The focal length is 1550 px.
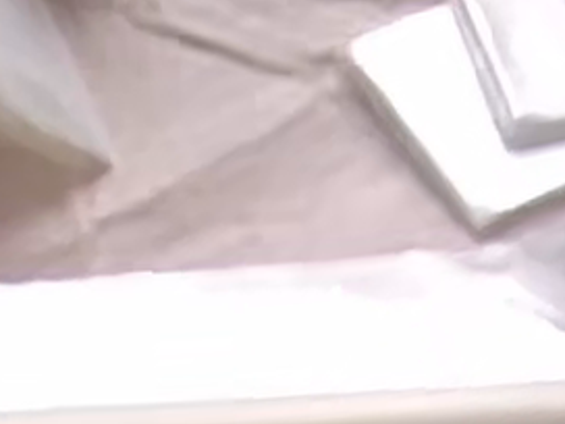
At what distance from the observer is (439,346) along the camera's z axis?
44.5 centimetres

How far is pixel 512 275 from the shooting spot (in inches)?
17.96

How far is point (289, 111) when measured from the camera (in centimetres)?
51.1

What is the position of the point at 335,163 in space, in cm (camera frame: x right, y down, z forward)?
(1.7, -1.5, 49.6)

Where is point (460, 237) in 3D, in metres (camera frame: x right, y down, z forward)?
(0.054, 0.008, 0.468)

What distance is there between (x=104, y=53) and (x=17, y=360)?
5.19 inches

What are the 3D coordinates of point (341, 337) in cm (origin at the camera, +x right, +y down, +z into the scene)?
(1.7, 3.6, 44.7)

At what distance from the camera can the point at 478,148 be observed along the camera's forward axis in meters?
0.50

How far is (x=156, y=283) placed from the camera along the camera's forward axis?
453mm

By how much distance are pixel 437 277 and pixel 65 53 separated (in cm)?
14.5

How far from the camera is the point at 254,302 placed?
1.485 feet

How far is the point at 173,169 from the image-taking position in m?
0.49

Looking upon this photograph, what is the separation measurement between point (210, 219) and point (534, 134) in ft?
0.36

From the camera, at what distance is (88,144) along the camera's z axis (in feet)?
1.59

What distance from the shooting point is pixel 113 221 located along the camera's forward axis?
18.49 inches
